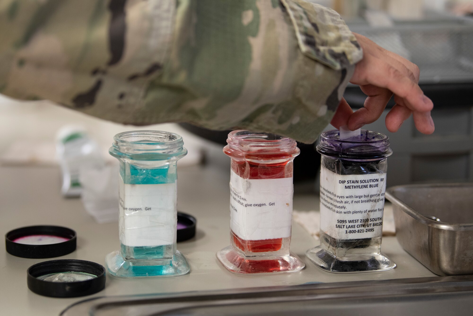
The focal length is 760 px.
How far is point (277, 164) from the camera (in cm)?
54.5
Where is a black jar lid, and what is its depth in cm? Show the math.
Location: (65, 278)
Edges: (28, 279), (104, 277)
Span in pixels = sqrt((104 - 28)^2 + (279 - 277)^2) = 76 px
True span ≈ 5.4 cm
Distance from the camera = focal length * true span / span in pixels = 760 * 5.4 / 76 = 54.0 cm
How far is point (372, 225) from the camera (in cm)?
56.0
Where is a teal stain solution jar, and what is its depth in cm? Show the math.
Location: (148, 206)
Edges: (146, 275), (148, 130)
Span in pixels = sqrt((148 - 146)^2 + (275 - 130)^2) = 145 px
True span ≈ 10.3 cm
Distance from the camera = focal length * true span / span in pixels = 760 * 10.3 / 145 = 54.0 cm
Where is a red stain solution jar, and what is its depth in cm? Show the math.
Location: (260, 204)
Edges: (260, 133), (260, 272)
Span in pixels = 272 - 133 = 139 px
True span ≈ 10.1 cm
Distance from the camera = focal length * true span / span in pixels = 760 * 10.1 / 139 = 55.2 cm
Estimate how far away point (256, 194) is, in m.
0.543
